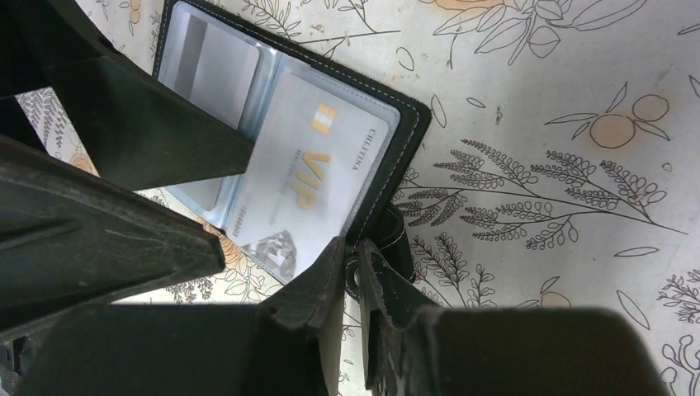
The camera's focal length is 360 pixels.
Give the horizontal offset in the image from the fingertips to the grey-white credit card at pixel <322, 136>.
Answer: 1.2 centimetres to the left.
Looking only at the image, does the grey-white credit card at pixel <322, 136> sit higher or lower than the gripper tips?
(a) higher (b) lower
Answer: (a) higher
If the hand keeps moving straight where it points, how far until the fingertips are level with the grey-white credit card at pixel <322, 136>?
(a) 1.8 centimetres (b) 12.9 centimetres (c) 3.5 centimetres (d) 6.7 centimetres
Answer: (c) 3.5 centimetres
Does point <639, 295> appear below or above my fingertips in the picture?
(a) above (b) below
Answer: (b) below
